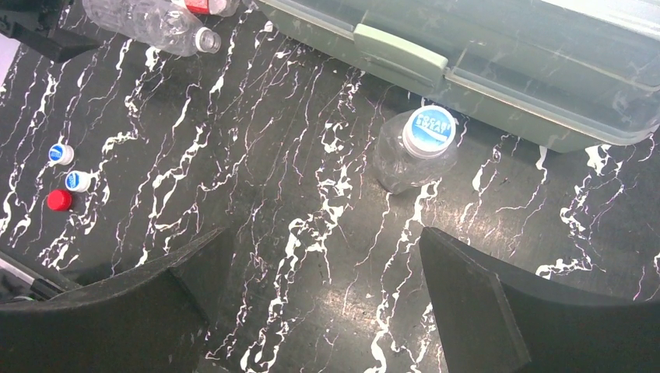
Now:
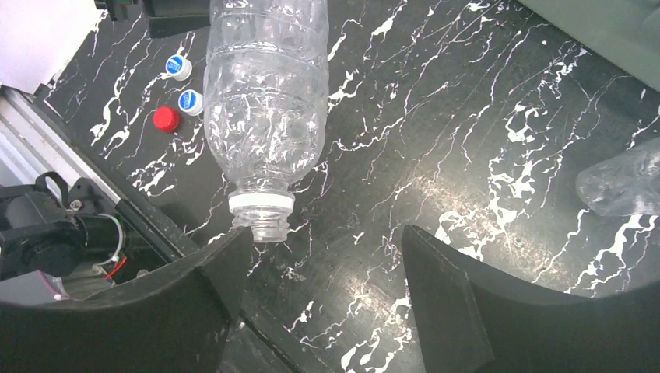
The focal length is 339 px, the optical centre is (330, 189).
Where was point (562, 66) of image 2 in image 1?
[351, 86]
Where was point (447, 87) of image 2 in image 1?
[273, 121]
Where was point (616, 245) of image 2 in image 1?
[416, 213]
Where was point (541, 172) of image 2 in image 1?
[353, 171]
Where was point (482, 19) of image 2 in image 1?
[288, 63]
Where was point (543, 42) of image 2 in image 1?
[334, 71]
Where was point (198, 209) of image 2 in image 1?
[102, 270]
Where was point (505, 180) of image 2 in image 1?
[330, 184]
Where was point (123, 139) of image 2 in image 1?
[26, 226]
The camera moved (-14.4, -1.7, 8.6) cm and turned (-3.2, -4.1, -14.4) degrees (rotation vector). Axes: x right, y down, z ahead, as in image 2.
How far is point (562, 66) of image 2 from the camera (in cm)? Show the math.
Same point in image 1: (351, 86)
Lens distortion: small
Corrected for the turn = (351, 86) rotated by (3.2, 4.1, 14.4) degrees = (404, 76)
Shift in x = 404 − 562 = -158 px
Pixels from centre = 404 − 330 = 74 px
Depth = (focal length × move right − pixels from centre × move ahead) ÷ shift = (339 × (-14.4) − 74 × 8.6) ÷ (-158) = (-4881.6 − 636.4) ÷ (-158) = -5518 ÷ (-158) = 34.9 cm
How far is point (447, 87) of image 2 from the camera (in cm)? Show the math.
Same point in image 1: (273, 121)
Lens distortion: small
Corrected for the turn = (273, 121) rotated by (3.2, 4.1, 14.4) degrees = (318, 93)
Shift in x = 318 − 447 = -129 px
Pixels from centre = 318 − 330 = -12 px
Depth = (focal length × move right − pixels from centre × move ahead) ÷ shift = (339 × (-14.4) − (-12) × 8.6) ÷ (-129) = (-4881.6 − (-103.2)) ÷ (-129) = -4778.4 ÷ (-129) = 37.0 cm
